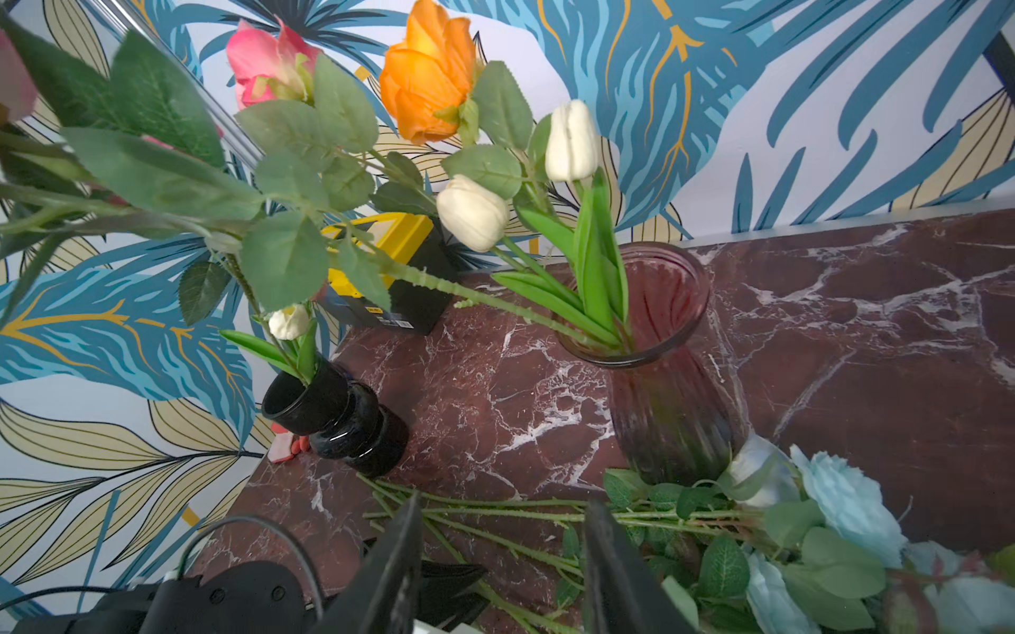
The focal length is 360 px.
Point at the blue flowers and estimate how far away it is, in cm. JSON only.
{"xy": [846, 506], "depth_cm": 21.9}
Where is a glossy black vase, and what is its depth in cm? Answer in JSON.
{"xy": [350, 422], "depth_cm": 47.9}
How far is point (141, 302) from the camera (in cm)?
62.7
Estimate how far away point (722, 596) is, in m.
0.233
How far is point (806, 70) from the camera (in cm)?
37.3
